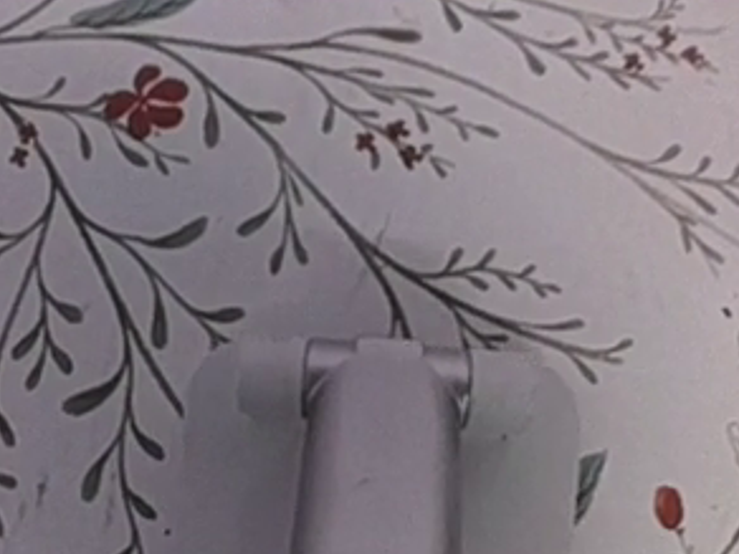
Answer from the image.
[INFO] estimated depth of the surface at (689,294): 0.155 m
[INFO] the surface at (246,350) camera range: 0.140 m
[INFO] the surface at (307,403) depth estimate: 0.126 m
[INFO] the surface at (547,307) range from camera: 0.155 m
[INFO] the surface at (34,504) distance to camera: 0.148 m
